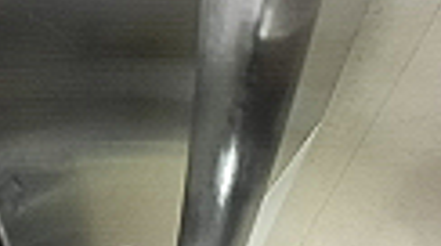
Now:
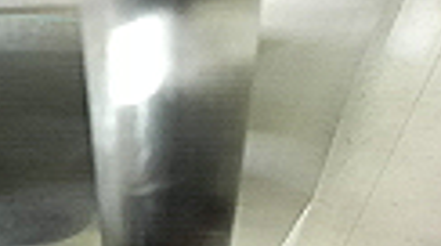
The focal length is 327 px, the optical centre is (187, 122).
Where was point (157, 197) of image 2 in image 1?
moved
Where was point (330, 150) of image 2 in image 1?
[340, 70]
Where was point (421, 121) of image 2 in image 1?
[436, 33]
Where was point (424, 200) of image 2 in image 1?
[432, 115]
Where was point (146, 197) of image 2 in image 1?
moved
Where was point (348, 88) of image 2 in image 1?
[362, 3]
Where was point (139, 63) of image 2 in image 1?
out of view
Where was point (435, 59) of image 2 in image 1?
out of view
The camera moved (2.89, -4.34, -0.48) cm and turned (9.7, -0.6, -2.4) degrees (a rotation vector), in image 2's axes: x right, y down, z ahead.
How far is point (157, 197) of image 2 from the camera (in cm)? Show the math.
Same point in image 1: it moved, so can't triangulate
Depth by eye ≈ 7.4 cm
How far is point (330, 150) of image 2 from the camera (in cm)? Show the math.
Same point in image 1: (340, 70)
Lens distortion: small
Without the rotation = (340, 70) rotated by (-9.7, 0.6, 2.4) degrees = (343, 132)
Disparity in y = 132 − 150 = -18 px
Pixels from centre = 132 − 122 = 10 px
Depth = (focal length × move down − pixels from centre × move ahead) ÷ disparity = (327 × (-4.34) − 10 × (-0.48)) ÷ (-18) = (-1419.18 − (-4.8)) ÷ (-18) = -1414.38 ÷ (-18) = 78.6 cm
